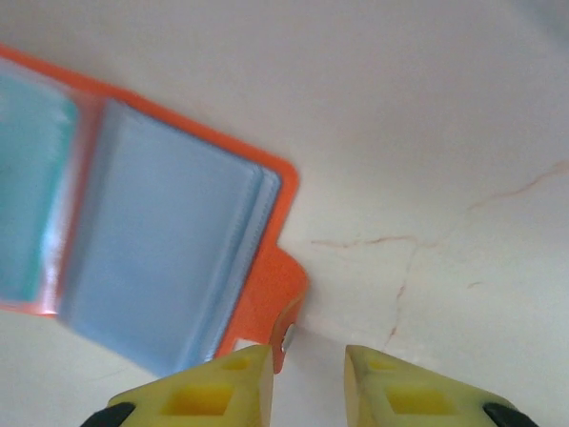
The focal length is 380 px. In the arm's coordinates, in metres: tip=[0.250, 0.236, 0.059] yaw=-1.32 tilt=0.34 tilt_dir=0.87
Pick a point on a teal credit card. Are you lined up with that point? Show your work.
Teal credit card: at (39, 116)
Where the gripper would land: (333, 297)
Error right in the image: about -0.106 m
Error up in the image: about 0.064 m
Image right, in the arm's axes = (cos(yaw), sin(yaw)) = (cos(-1.32), sin(-1.32)) = (0.248, -0.969)
Image up, in the arm's axes = (-sin(yaw), cos(yaw)) = (0.969, 0.248)
Move = error right * image right + error up * image up = -0.106 * (0.248, -0.969) + 0.064 * (0.969, 0.248) = (0.036, 0.119) m
New position = tip + move = (0.250, 0.236) + (0.036, 0.119) = (0.286, 0.355) m
Distance to move = sqrt(0.036^2 + 0.119^2) = 0.124 m
Lined up (within 0.02 m)? 0.124 >= 0.02, so no
